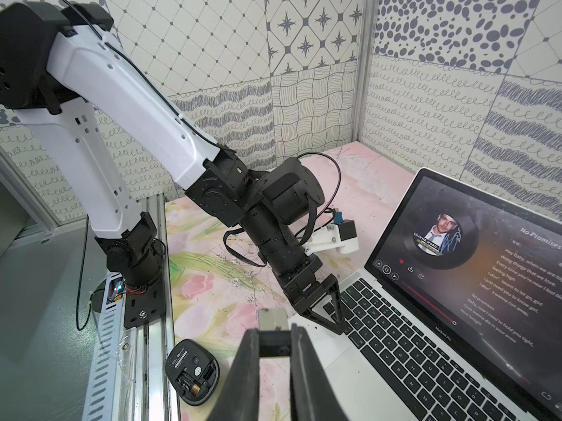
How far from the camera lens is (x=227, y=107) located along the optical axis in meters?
0.676

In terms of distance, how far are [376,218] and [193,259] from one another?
44.5 cm

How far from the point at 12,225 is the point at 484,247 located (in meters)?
1.025

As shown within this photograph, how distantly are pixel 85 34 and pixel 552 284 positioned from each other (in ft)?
1.835

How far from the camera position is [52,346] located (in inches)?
15.77

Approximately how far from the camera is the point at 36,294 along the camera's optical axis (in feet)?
1.572

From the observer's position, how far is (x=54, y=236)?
0.608 meters

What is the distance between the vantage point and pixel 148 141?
27.6 centimetres

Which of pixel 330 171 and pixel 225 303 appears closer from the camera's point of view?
pixel 225 303

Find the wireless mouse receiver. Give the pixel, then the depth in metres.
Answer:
[273,320], 0.097 metres

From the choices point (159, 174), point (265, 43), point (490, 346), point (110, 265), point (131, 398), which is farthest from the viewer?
point (159, 174)

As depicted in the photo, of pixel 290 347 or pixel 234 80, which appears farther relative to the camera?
pixel 234 80

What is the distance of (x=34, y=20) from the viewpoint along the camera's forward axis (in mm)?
203

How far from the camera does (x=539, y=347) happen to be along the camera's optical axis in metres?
0.280

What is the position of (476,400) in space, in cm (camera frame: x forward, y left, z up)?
(31.9, -25.2, -22.9)

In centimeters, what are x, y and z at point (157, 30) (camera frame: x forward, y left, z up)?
(52.1, 28.2, 38.4)

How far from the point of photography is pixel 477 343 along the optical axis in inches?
13.19

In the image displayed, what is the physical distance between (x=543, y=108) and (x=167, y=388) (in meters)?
0.789
